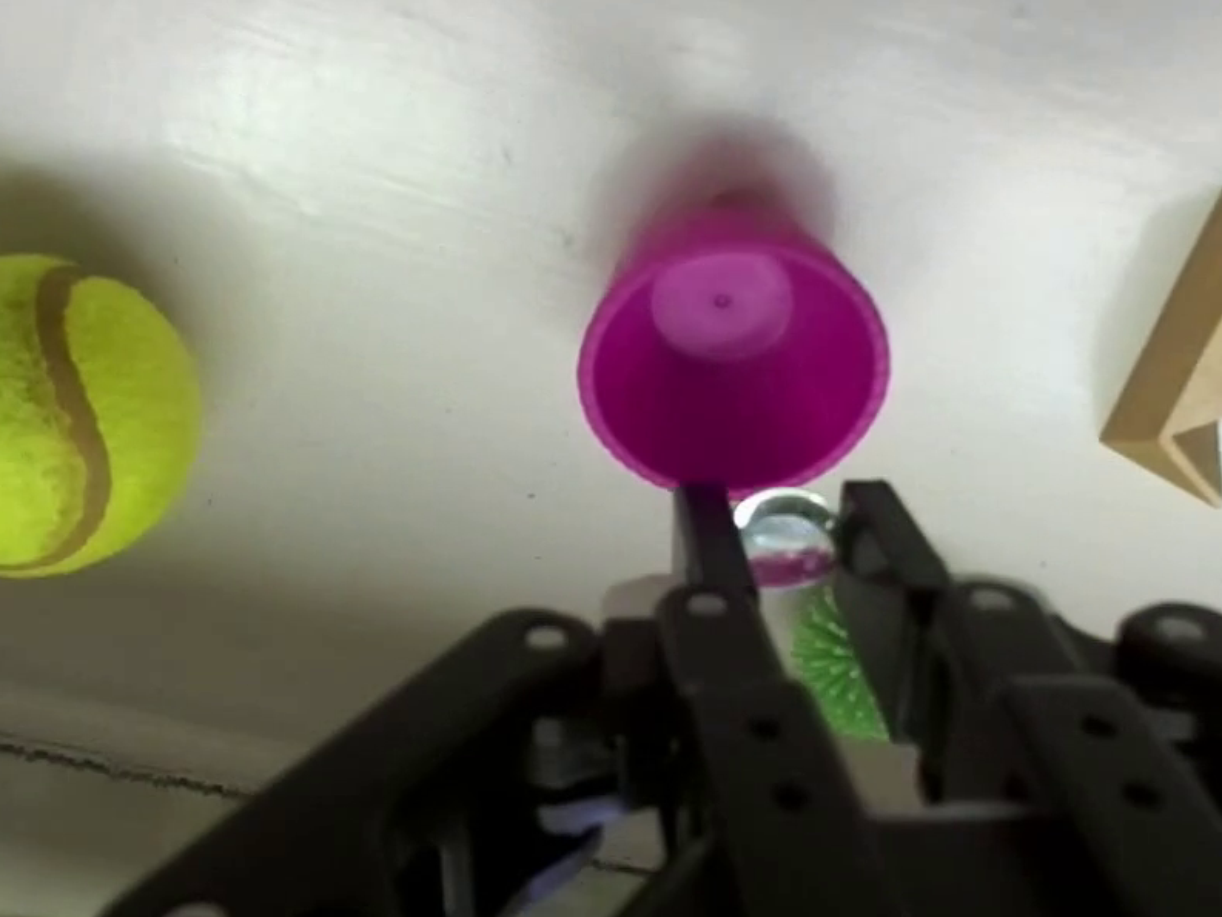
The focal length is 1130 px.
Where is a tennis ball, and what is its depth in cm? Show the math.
Position in the image: (22, 375)
Edges: (20, 256), (20, 575)
Apparent span = 575 - 256 = 319 px
Actual span ~ 6.1 cm
Depth = focal length * actual span / apparent span = 1130 * 6.1 / 319 = 21.6 cm
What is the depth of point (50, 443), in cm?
20.5
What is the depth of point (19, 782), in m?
0.348
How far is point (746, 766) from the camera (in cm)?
9.3
